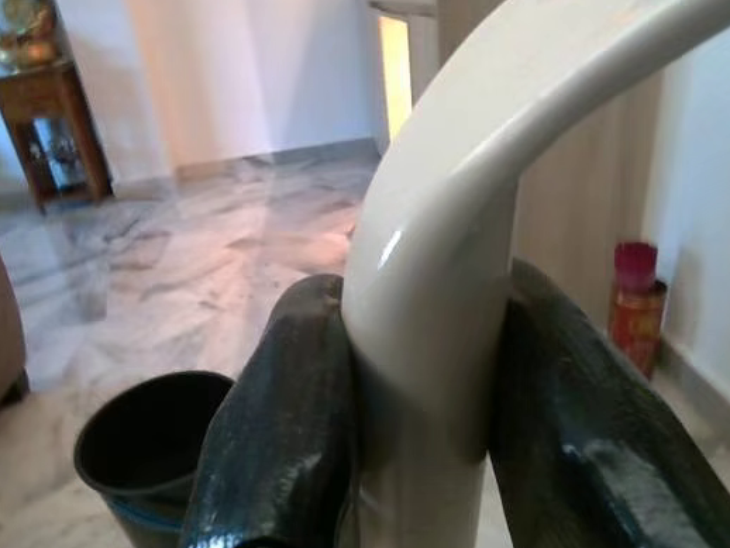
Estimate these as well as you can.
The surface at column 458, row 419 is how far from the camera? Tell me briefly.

It's about 7.5 centimetres away.

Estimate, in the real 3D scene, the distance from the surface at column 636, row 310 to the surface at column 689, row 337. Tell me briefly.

Just about 11.6 centimetres.

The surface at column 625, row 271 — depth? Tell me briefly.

Somewhere near 113.8 centimetres.

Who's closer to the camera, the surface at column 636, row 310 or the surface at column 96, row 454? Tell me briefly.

Closer: the surface at column 96, row 454

